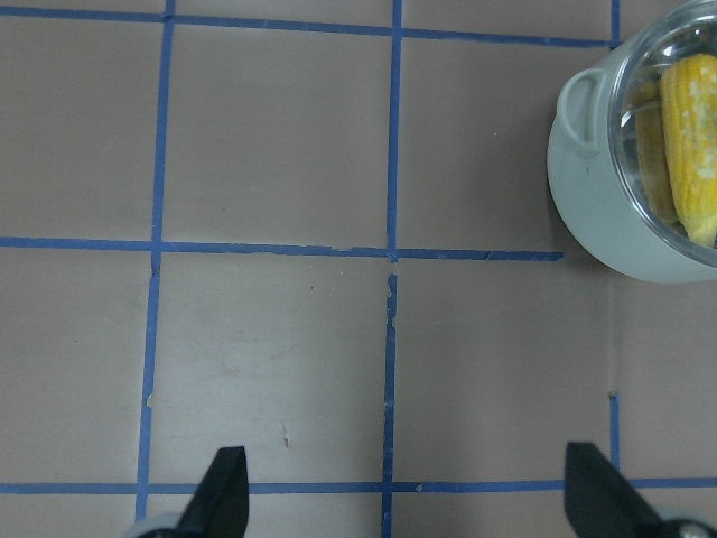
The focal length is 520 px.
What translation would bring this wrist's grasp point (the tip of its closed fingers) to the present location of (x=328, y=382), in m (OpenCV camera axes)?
(-0.046, 0.056, 0.365)

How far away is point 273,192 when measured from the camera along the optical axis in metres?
0.535

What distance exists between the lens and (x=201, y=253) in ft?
1.723

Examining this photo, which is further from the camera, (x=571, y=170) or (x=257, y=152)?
(x=257, y=152)

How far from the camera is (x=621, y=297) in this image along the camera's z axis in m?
0.553

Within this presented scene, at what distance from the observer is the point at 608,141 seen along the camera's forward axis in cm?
42.5

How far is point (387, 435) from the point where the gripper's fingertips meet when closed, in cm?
38.2

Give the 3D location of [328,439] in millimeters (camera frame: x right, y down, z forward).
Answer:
(-33, 170, 522)

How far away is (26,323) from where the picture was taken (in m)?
0.509

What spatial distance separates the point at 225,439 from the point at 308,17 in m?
0.444

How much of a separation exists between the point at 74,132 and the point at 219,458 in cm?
49.9

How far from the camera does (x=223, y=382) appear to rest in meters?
0.518

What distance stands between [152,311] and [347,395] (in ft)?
0.697

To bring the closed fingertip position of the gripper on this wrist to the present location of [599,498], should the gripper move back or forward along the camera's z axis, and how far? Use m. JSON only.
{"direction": "back", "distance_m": 0.036}

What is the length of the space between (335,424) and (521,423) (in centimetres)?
19.2

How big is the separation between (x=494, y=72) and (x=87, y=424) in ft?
1.809

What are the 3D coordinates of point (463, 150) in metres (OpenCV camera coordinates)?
(0.108, -0.128, 0.552)

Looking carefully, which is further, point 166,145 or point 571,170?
point 166,145

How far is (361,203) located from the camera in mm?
540

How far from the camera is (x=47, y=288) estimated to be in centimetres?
51.2

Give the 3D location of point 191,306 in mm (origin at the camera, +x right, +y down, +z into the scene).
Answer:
(-171, 36, 521)

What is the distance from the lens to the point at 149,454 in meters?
0.509

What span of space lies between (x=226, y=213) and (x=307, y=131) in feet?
0.391

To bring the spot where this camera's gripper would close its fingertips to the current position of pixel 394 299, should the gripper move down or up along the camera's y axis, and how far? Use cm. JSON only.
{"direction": "up", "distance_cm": 2.8}
